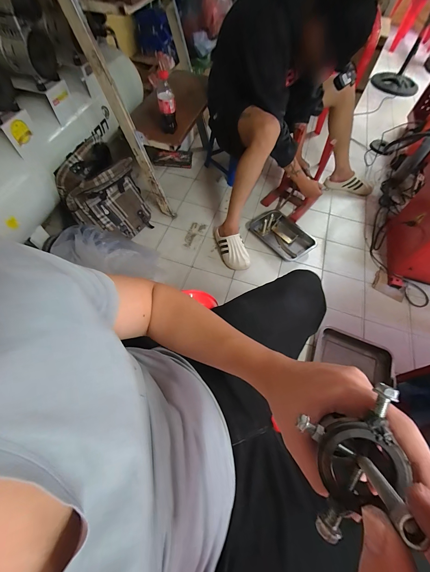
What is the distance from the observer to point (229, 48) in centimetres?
102.2

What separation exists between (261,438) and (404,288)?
109.9 centimetres

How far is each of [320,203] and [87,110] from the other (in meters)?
1.188

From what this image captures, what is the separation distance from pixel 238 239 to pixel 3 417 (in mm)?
1059

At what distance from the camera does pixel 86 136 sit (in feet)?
3.291

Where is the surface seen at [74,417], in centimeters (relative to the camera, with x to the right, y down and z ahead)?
(-9.8, 9.3, 17.8)

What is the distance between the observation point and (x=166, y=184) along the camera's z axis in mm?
1453

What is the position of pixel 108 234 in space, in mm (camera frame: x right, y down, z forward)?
(-443, -216, 1056)

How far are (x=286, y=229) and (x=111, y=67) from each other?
43.67 inches

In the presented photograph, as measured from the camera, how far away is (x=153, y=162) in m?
1.405

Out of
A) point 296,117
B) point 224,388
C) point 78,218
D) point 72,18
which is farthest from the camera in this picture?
point 296,117

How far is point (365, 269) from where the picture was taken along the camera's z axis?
1207 mm

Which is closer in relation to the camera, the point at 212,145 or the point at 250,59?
the point at 250,59

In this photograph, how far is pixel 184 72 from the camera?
122.3cm

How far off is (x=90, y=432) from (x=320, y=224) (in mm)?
1377

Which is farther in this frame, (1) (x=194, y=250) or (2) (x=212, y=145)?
(2) (x=212, y=145)

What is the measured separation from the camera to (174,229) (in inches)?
49.74

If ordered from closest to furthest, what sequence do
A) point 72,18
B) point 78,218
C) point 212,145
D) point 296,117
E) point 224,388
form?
1. point 224,388
2. point 72,18
3. point 78,218
4. point 296,117
5. point 212,145

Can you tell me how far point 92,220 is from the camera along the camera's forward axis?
104.9cm

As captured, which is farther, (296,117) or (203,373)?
(296,117)

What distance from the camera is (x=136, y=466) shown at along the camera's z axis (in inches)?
7.65

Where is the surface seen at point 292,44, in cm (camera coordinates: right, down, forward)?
(28.2, -88.9, 92.9)

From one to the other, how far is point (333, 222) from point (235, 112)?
742mm
